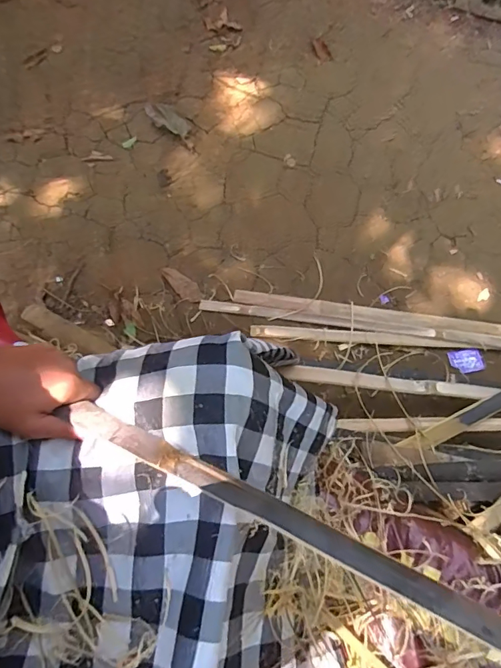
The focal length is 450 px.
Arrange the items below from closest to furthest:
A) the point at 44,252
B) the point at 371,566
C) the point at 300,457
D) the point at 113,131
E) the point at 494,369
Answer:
the point at 371,566
the point at 300,457
the point at 494,369
the point at 44,252
the point at 113,131

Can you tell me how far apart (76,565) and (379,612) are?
1.175 feet

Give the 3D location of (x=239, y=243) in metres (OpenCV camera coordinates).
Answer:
(-0.030, -0.256, 1.255)

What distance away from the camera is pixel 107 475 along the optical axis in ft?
1.394

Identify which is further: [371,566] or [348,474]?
[348,474]

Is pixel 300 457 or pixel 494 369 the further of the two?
pixel 494 369

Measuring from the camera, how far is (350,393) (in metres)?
1.086

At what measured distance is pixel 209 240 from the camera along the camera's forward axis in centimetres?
126.2

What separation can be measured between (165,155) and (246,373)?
1.115 metres

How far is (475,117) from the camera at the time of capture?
136.9 centimetres

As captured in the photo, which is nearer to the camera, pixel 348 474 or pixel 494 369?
pixel 348 474

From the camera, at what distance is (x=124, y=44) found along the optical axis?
5.089ft

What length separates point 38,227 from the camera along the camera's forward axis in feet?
4.115

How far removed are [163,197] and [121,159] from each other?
198 mm

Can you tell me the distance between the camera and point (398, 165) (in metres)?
1.303

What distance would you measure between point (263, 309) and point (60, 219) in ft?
2.043

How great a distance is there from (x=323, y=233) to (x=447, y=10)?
1007 mm

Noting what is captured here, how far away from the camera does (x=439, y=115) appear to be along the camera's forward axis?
1.366 metres

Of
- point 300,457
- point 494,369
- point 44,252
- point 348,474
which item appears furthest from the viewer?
point 44,252

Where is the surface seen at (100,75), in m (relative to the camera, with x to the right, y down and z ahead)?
(-0.489, -0.849, 1.473)

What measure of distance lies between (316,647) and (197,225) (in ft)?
3.404

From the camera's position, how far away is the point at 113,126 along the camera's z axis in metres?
1.394

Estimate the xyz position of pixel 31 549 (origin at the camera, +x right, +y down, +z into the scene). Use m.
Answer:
(-0.195, 0.192, 0.419)
